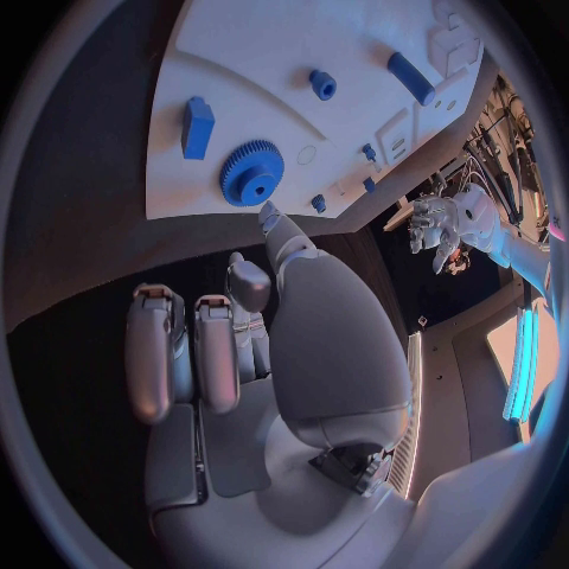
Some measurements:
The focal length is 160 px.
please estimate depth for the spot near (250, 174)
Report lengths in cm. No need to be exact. Approximately 12 cm.
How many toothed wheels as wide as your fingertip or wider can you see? Just one
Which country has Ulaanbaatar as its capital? Ulaanbaatar is the capital of Mongolia.
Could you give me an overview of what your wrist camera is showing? A grey and silver robotic hand fills the lower part of the view, with one finger reaching toward a blue toothed wheel on a white board. Several other blue parts of different shapes sit on the board. Another robotic hand and a bright cyan light are visible on the right.
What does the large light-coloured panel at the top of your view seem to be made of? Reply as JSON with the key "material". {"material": "plastic"}
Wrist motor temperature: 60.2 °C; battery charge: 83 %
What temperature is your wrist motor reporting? My wrist motor is reporting 60.2 °C.
